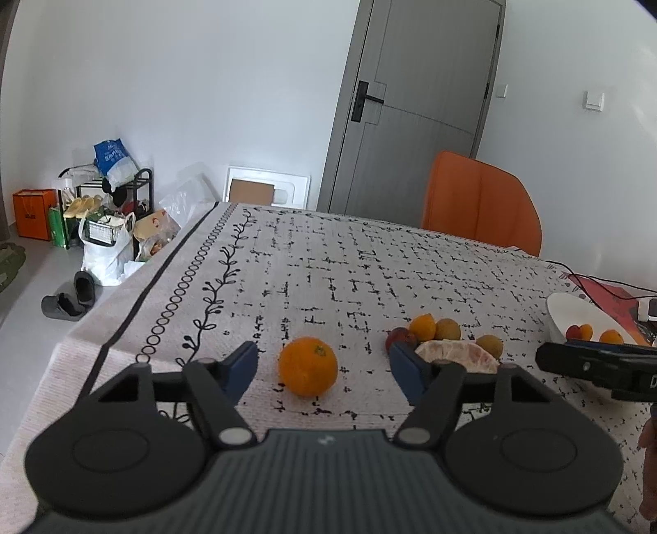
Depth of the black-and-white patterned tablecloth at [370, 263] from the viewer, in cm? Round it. Maybe 37cm.
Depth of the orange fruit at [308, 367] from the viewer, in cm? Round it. Maybe 18cm.
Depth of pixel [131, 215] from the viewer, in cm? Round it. Maybe 130cm.
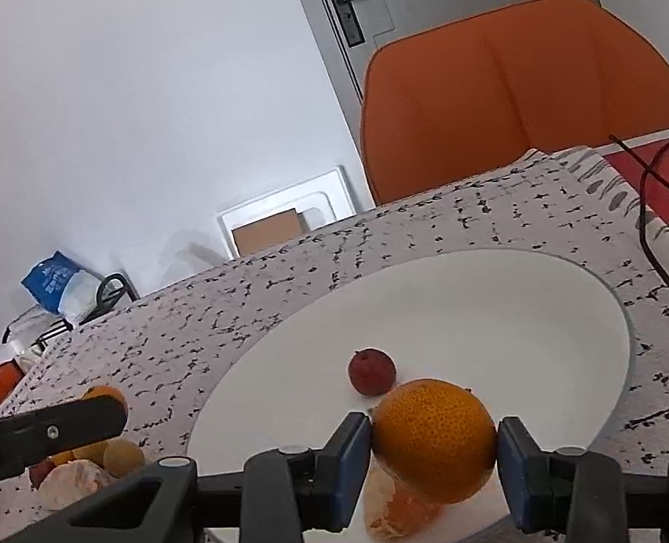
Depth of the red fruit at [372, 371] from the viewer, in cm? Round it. Maybe 28cm.
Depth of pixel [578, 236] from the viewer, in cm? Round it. Maybe 34cm.
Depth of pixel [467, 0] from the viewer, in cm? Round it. Maybe 151cm.
